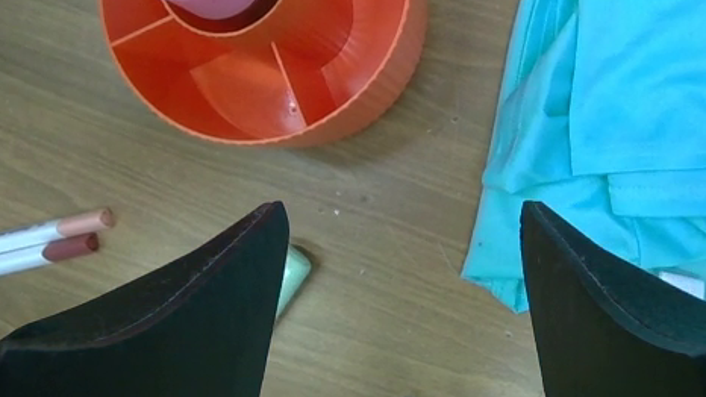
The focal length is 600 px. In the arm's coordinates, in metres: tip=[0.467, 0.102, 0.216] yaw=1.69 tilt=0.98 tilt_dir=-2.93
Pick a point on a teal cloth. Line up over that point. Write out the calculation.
Teal cloth: pixel (702, 100)
Spot straight below the gripper: (461, 205)
Offset right in the image ≈ 0.131 m
Offset up in the image ≈ 0.055 m
Image right, in the arm's axes = (cos(yaw), sin(yaw)) = (cos(1.69), sin(1.69)) = (-0.119, 0.993)
Image up, in the arm's axes = (-sin(yaw), cos(yaw)) = (-0.993, -0.119)
Move = offset right × image right + offset up × image up = 0.131 × (-0.119, 0.993) + 0.055 × (-0.993, -0.119) = (-0.070, 0.124) m
Goal = tip + move = (0.467, 0.102) + (-0.070, 0.124) = (0.397, 0.226) m
Length of the move = √((-0.070)² + 0.124²) = 0.142 m
Lined up already (within 0.02 m)? 0.142 ≥ 0.02, so no
